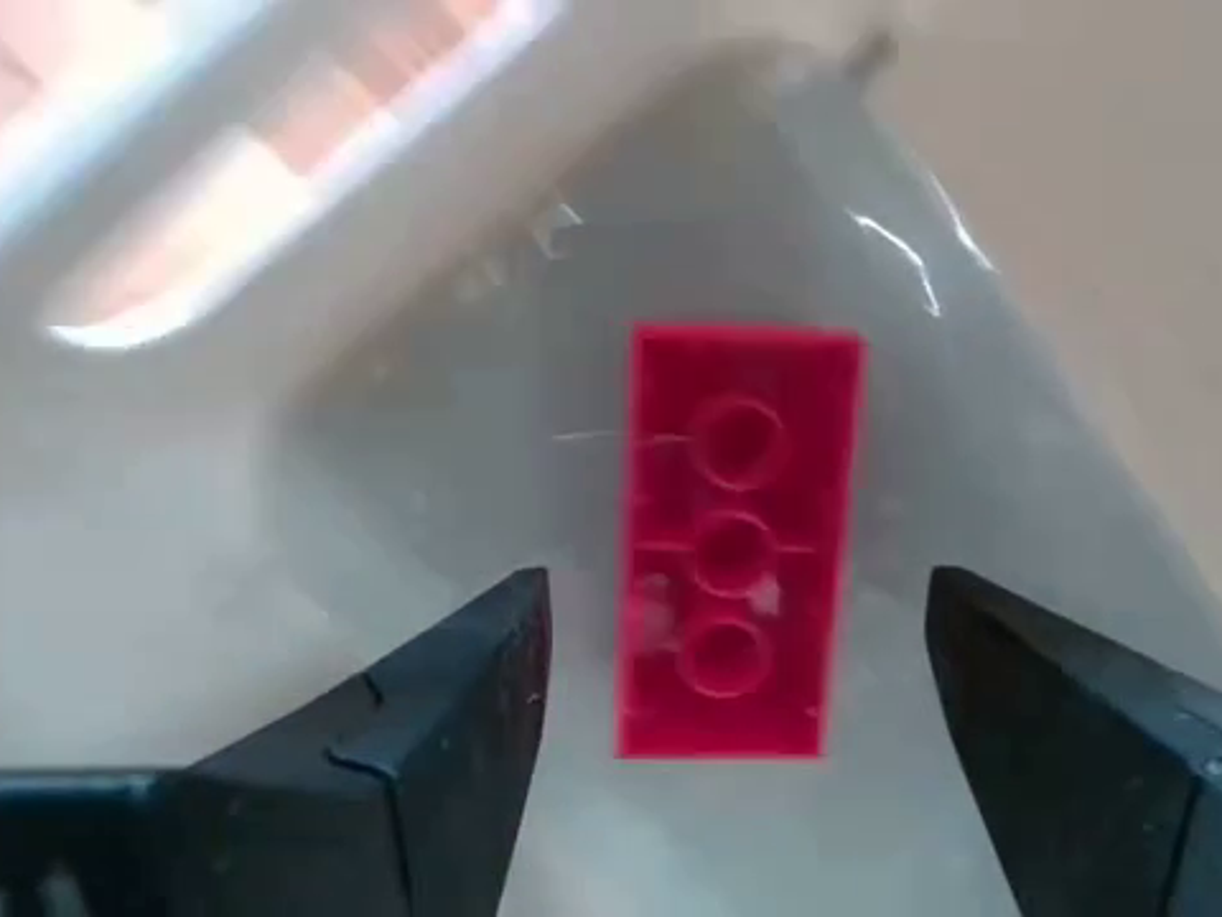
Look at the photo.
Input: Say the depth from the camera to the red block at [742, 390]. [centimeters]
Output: 11.3 centimeters
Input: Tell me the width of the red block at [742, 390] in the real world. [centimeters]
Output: 3.0 centimeters
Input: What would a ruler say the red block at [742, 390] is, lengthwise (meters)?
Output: 0.061 meters
